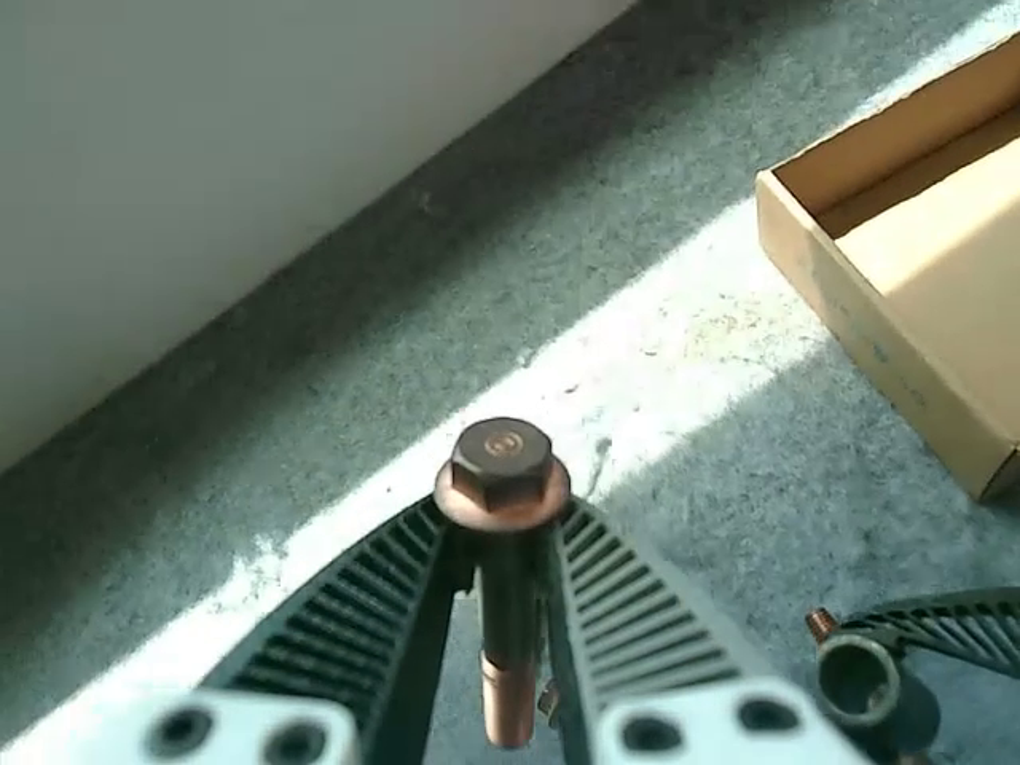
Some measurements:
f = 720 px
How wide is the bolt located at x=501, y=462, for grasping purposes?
1.6 centimetres

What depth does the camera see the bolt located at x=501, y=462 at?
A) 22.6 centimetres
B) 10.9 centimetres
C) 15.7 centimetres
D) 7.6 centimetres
B) 10.9 centimetres

